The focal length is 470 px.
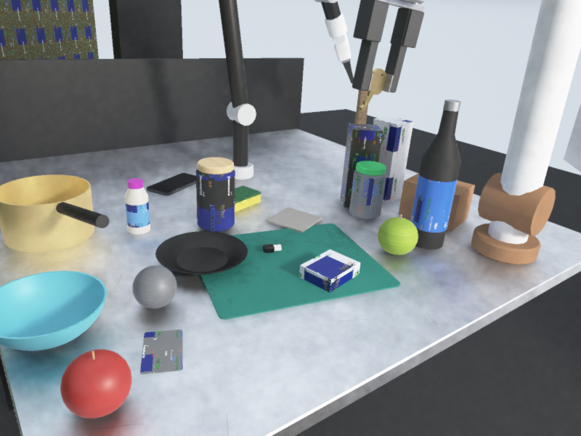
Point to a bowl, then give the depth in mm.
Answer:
[49,309], 703 mm

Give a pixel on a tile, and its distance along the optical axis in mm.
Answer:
[294,219], 1059 mm

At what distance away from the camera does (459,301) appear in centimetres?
80.2

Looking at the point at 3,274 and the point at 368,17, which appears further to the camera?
the point at 3,274

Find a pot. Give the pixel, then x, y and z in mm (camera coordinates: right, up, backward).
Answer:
(49, 218), at (-440, -1, -852)

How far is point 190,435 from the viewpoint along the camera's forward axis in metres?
0.521

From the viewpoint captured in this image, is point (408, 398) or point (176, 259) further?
point (408, 398)

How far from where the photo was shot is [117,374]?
0.520 metres

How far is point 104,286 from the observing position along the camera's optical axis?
688 millimetres

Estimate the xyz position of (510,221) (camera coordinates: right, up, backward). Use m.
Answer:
(0.435, -0.006, -0.923)

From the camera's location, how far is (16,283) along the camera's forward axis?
0.688 metres

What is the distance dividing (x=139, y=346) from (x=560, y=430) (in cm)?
165.9

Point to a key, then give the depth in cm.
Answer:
(375, 86), 52.1 cm

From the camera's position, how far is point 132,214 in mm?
943

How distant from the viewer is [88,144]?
56.68 inches

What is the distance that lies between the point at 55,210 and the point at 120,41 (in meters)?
1.663

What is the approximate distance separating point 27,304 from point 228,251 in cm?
34.6

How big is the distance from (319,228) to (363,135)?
9.68 inches

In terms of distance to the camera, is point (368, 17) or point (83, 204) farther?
point (83, 204)

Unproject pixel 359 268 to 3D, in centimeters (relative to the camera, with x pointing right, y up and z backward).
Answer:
(12.6, -9.2, -85.3)

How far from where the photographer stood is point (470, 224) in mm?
1110
